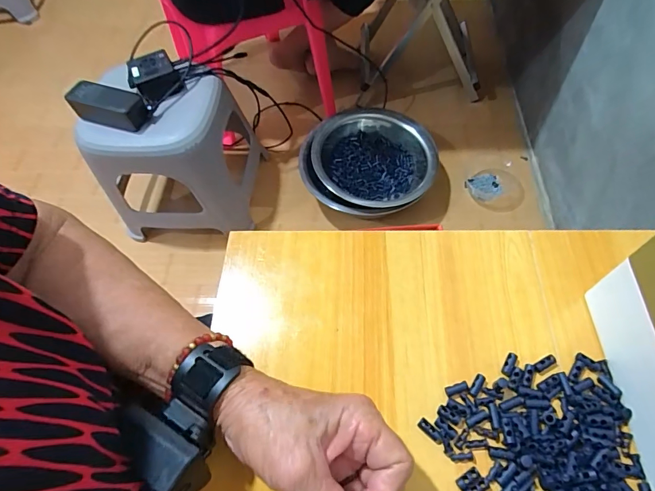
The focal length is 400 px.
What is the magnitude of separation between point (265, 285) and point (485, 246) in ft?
0.704

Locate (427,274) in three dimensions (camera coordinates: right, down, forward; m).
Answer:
(0.095, 0.027, 0.370)

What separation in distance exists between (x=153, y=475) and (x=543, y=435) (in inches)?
10.51

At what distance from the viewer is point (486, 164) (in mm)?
1032

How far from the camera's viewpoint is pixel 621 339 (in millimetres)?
299

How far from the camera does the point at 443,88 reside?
122.2cm

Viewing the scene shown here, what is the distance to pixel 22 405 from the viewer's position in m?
0.212

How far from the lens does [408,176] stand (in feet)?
3.328

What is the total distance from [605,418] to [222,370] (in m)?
0.285

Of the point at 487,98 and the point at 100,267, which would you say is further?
the point at 487,98

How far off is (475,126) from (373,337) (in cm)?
106.0

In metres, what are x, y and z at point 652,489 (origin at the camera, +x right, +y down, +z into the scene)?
(0.229, 0.172, 0.260)

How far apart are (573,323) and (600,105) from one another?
0.637 meters

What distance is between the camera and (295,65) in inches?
48.91

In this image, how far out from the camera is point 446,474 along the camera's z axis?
0.291 metres

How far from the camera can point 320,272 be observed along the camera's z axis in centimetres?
38.2

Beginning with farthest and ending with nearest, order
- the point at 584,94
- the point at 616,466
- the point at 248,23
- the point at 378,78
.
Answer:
the point at 378,78 → the point at 248,23 → the point at 584,94 → the point at 616,466

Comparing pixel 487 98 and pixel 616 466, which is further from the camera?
pixel 487 98

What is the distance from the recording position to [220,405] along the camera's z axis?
267 millimetres

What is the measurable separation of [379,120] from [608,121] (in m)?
0.515

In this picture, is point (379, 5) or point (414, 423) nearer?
point (414, 423)

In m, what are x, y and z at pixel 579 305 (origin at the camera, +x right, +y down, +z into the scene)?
(0.225, 0.054, 0.337)

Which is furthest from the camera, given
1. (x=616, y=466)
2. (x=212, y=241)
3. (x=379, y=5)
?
(x=379, y=5)
